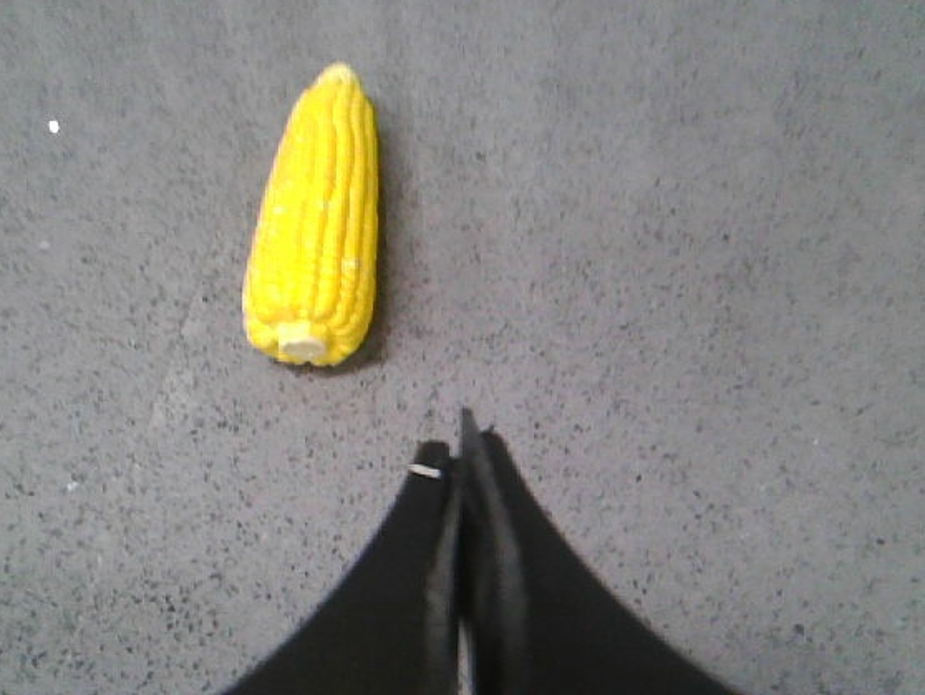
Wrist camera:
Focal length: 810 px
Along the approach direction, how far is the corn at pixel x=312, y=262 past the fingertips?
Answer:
7.8 inches
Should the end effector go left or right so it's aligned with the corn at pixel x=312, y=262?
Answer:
left
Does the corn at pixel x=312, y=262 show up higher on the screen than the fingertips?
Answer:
yes
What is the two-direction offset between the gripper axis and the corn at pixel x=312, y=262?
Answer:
left by 2.2 inches and down by 1.3 inches
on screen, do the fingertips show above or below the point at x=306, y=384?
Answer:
below
